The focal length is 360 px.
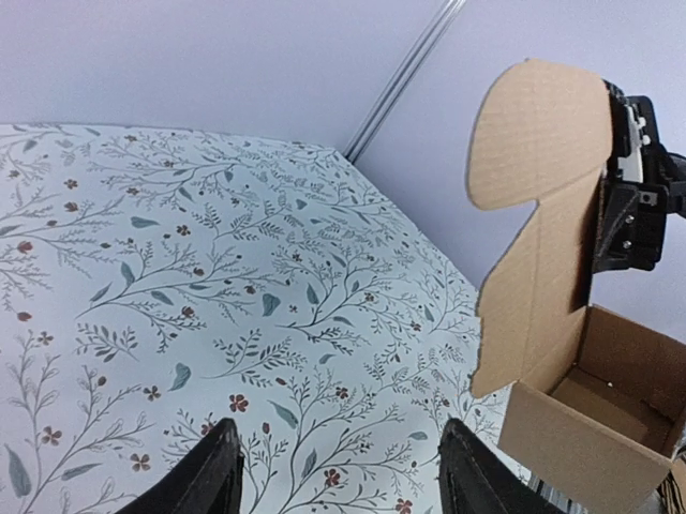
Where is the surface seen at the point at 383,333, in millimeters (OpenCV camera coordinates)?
(52, 99, 428)

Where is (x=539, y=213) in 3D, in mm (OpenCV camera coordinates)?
(86, -16, 140)

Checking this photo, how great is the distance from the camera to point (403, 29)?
67.2 cm

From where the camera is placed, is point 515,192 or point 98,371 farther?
point 98,371

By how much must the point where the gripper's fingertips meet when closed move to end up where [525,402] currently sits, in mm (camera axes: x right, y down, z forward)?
(99, 29, 75)

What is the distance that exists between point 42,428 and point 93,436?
0.04m

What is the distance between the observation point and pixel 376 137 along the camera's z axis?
85.1cm

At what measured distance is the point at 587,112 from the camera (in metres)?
0.16

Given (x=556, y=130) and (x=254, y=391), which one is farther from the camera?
(x=254, y=391)

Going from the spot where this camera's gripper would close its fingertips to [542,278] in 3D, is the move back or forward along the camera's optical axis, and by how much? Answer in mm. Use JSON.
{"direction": "forward", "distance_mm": 63}

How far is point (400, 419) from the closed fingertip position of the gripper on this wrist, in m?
0.28

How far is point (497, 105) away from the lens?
113 millimetres

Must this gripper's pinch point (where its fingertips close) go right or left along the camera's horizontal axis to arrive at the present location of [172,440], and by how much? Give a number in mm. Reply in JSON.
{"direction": "left", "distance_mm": 117}

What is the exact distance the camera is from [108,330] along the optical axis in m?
0.24

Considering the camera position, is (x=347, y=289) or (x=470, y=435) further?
(x=347, y=289)

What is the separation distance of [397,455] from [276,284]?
0.22 m

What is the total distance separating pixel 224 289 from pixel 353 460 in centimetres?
20.0

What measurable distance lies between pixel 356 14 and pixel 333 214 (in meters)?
0.38

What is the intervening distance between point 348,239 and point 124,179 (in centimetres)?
32.7

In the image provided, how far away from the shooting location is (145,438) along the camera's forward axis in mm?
201

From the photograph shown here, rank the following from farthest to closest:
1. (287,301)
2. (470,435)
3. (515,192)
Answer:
(287,301) → (515,192) → (470,435)

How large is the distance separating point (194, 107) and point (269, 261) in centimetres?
30.3

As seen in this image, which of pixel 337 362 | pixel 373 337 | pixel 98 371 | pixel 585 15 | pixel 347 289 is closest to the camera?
pixel 98 371

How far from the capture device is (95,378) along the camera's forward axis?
210 mm

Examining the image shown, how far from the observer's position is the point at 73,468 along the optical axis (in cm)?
15.7

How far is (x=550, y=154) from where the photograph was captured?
0.451ft

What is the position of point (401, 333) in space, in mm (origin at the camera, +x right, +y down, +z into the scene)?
(77, 104, 447)
